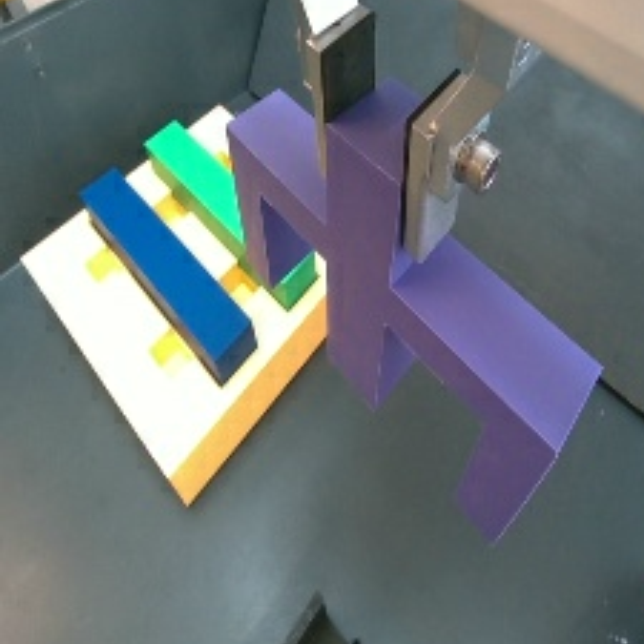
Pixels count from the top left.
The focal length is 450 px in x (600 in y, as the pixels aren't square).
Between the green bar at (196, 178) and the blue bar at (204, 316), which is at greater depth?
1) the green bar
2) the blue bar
1
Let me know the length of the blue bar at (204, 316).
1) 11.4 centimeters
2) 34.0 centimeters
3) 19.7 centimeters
3
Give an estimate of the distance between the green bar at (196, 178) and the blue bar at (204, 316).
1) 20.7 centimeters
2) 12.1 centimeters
2
